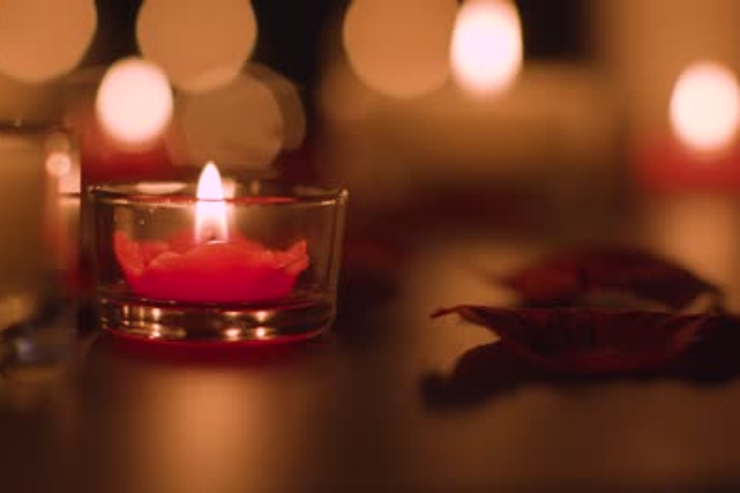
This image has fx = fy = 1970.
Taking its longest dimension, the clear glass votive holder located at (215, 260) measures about 5.3 cm.
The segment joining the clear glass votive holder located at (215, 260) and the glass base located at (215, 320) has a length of 1.3 cm.
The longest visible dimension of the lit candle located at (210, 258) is 4.1 cm.
